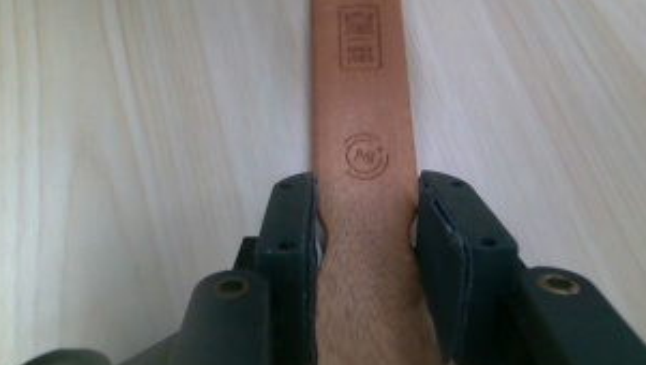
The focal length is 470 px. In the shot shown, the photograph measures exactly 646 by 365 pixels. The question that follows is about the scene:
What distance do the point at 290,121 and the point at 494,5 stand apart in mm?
70

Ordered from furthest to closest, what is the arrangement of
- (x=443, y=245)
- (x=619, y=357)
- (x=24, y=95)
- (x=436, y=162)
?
(x=24, y=95)
(x=436, y=162)
(x=443, y=245)
(x=619, y=357)

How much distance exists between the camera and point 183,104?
0.13 metres

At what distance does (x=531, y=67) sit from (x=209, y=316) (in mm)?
110

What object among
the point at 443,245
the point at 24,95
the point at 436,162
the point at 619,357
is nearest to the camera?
the point at 619,357

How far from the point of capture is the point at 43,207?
0.400 feet

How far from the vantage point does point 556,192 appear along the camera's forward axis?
0.12m

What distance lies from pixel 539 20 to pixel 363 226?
8.7 centimetres

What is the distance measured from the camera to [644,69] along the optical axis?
0.418ft

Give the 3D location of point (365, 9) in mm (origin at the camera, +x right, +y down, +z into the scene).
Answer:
(11, -43, 115)

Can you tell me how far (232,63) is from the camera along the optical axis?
0.13 m

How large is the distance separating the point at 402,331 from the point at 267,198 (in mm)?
50

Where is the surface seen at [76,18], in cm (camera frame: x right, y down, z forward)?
(-7.5, -5.0, 14.1)

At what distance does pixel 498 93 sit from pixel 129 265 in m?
0.11

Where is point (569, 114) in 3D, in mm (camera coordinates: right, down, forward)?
(66, -18, 124)

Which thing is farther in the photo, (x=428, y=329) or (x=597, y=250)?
(x=597, y=250)

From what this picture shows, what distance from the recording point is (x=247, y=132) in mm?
126

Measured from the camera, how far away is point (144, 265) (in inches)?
4.55

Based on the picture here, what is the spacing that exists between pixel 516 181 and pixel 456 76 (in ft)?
0.11

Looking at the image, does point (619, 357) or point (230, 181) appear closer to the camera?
point (619, 357)

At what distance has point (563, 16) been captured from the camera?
13.4 centimetres

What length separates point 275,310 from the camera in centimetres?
7.5

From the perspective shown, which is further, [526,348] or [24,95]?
[24,95]
